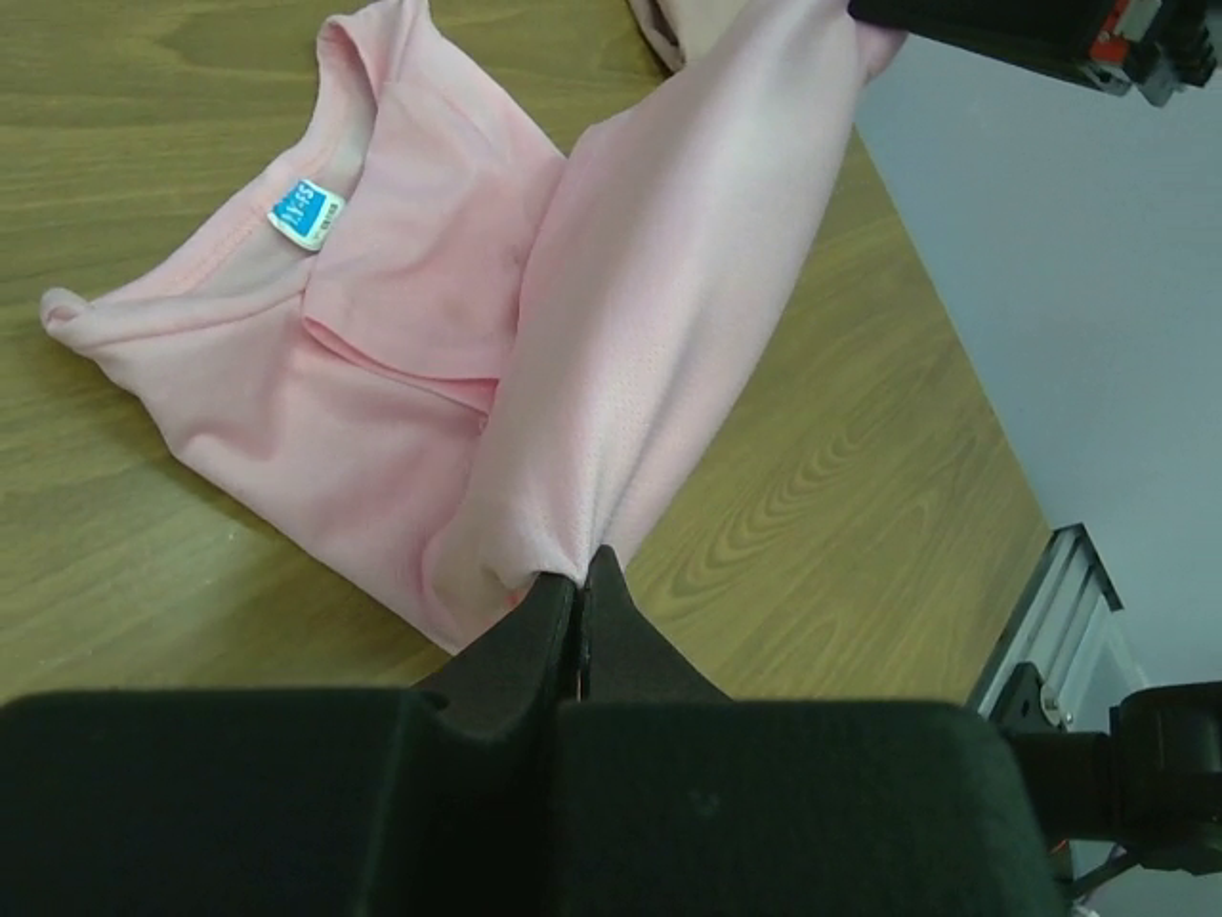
Query: Would the left arm have the shorter reach to the small blue neck label at (308, 211), if arms stood at the photo's left and right edges?
Options: no | yes
Result: yes
Query: With x growing to the right, is centre_x minus the small blue neck label at (308, 211)'s x greater than zero?
Options: yes | no
Result: yes
